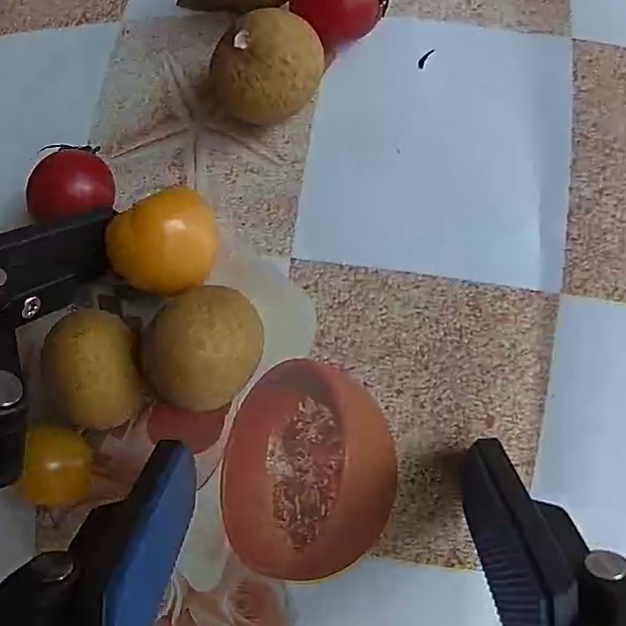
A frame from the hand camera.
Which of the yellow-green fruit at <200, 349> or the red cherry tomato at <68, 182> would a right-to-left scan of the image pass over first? The yellow-green fruit.
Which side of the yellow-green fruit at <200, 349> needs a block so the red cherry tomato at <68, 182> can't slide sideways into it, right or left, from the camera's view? Left.
